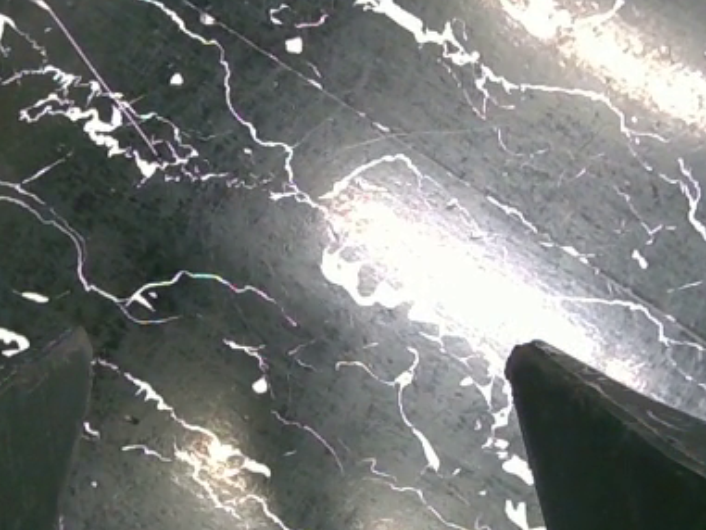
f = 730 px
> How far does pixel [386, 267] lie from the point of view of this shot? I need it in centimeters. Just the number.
29.2
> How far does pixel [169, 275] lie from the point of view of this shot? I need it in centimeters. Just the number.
28.3
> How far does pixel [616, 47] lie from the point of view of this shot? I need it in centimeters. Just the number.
30.2
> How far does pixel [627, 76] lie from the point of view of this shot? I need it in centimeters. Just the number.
30.2
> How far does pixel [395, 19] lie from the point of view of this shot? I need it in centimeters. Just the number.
29.1
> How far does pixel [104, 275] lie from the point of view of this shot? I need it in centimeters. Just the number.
28.0
